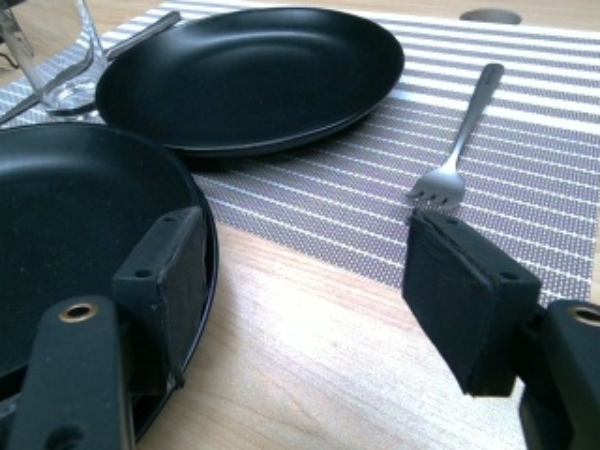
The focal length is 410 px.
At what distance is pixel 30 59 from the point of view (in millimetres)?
260

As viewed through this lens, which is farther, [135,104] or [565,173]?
[135,104]

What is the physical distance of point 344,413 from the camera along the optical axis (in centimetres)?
14.3

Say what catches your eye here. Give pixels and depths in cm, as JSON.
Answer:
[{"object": "fork", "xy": [443, 184], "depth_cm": 21.7}]

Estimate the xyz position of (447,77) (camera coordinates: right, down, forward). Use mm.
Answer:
(104, -105, 298)

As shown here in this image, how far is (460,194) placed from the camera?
0.691 ft

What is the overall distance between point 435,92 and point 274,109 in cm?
11.2

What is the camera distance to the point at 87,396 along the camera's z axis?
5.0 cm

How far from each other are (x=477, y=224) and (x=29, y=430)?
0.635 feet

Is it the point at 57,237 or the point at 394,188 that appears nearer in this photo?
the point at 57,237

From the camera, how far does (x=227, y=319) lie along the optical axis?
0.559 feet

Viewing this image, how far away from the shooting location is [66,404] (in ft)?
0.161

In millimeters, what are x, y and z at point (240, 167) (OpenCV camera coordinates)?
(-35, -34, 241)

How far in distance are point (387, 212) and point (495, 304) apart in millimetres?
136

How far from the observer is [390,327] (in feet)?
0.540

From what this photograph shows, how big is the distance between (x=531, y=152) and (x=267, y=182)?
0.147m

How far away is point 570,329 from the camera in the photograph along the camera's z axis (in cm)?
6.6

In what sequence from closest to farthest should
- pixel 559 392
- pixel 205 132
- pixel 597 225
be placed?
pixel 559 392 < pixel 597 225 < pixel 205 132
